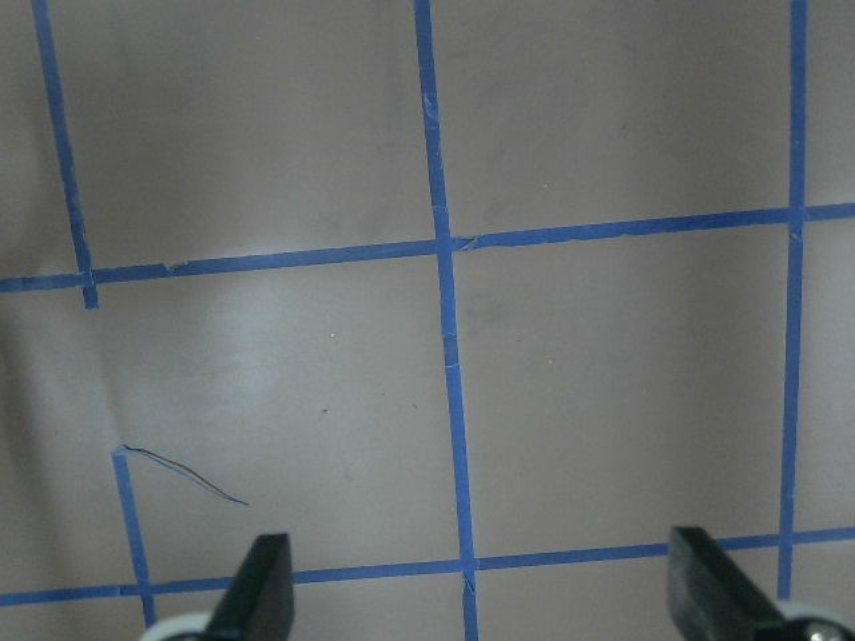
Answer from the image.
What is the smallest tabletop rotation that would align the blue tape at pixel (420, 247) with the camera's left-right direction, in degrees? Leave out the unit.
5

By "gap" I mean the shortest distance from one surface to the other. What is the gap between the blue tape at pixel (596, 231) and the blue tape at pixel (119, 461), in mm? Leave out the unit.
279

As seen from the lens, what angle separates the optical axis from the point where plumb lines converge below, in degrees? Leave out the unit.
11

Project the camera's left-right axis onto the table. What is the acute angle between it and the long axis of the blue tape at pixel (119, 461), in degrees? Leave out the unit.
86

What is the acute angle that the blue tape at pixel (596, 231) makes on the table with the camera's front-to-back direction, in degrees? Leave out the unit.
84

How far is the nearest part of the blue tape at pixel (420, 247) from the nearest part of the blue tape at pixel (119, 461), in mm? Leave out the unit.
120

